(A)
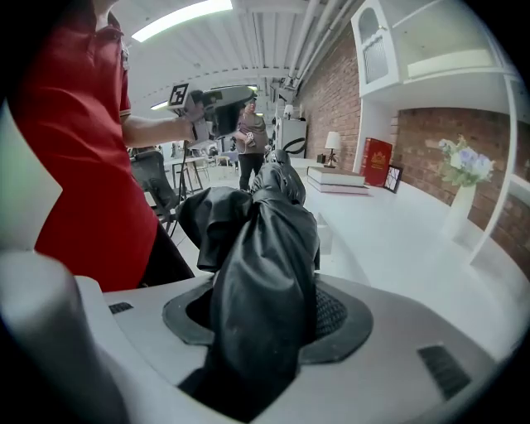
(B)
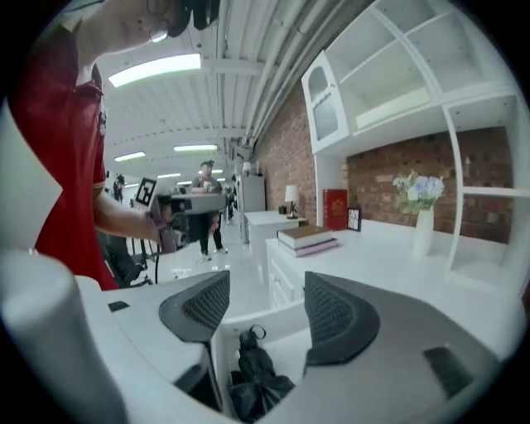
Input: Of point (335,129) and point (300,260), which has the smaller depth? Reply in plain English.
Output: Point (300,260).
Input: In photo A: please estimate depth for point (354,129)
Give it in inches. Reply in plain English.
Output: About 38.0 inches.
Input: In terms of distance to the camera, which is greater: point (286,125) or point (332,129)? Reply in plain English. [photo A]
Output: Point (286,125) is farther.
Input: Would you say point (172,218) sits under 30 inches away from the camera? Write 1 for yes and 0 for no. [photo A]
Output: 0
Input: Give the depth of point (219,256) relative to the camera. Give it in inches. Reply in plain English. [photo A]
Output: It's 3.5 inches away.
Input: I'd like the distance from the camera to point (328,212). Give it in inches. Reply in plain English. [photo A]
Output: It's about 13.2 inches away.
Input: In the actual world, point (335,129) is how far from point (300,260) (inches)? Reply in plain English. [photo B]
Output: Close to 26.8 inches.
